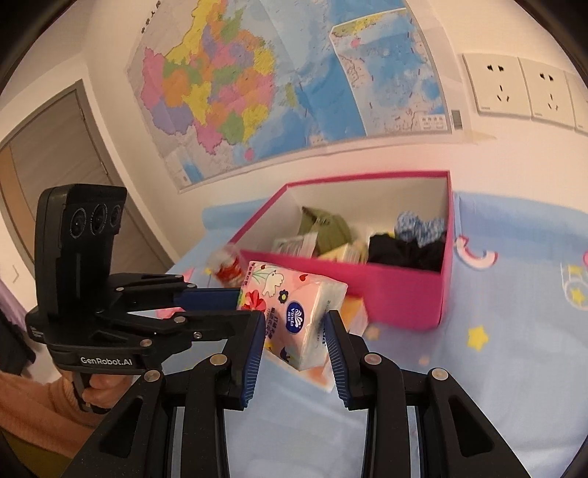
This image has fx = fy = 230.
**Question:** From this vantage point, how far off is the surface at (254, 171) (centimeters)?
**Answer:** 49.6 cm

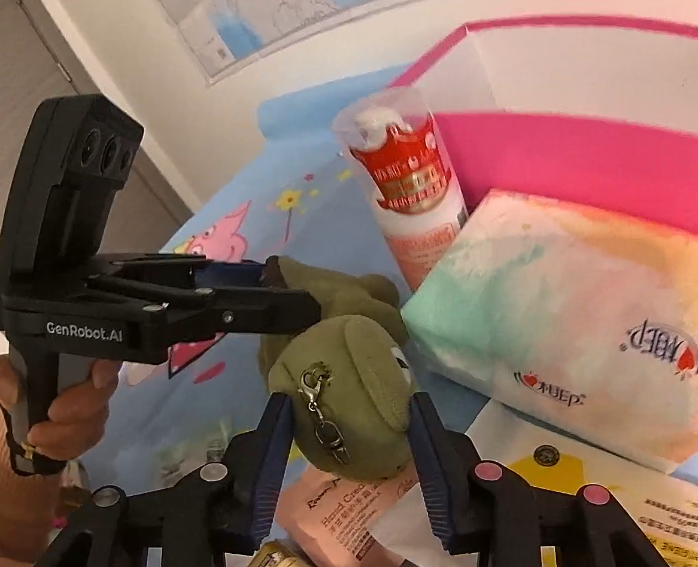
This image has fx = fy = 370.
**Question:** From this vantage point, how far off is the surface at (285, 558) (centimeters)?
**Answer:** 11.4 cm

